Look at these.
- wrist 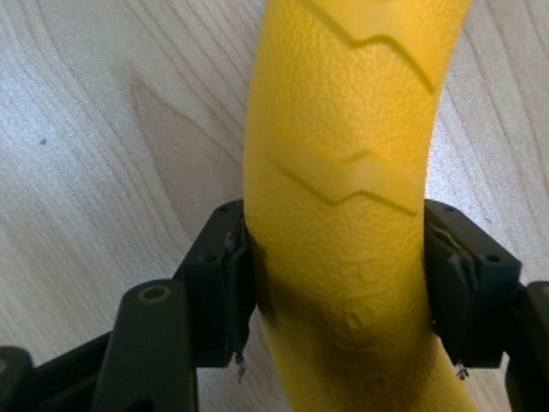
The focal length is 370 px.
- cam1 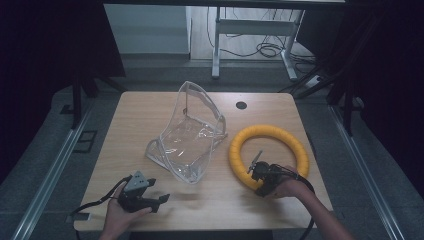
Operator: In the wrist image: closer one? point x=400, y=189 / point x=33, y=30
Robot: Point x=400, y=189
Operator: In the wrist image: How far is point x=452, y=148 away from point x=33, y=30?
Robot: 4.7 inches
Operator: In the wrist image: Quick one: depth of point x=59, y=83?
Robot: 4.1 inches
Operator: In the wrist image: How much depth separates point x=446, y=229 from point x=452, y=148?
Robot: 1.1 inches
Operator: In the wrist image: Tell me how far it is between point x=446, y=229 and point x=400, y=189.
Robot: 0.8 inches
